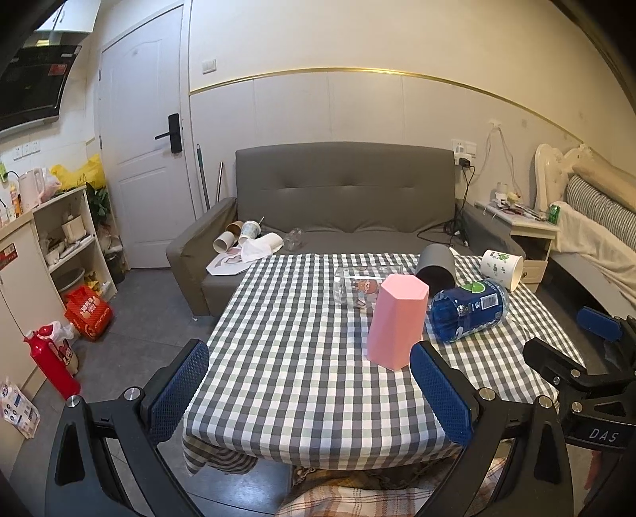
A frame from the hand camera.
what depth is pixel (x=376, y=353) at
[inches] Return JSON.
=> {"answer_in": 10.3}
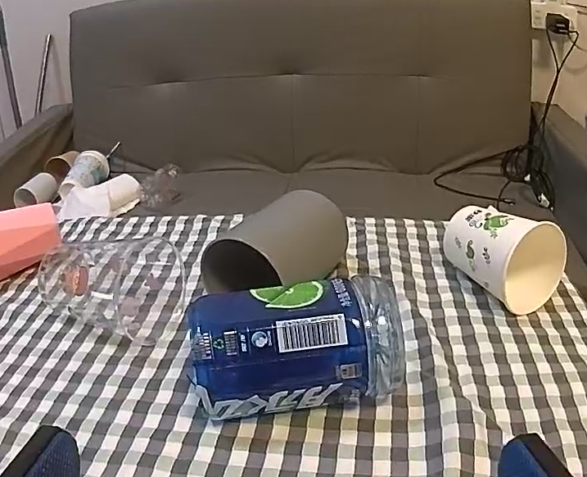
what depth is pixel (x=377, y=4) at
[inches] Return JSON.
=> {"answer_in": 42.2}
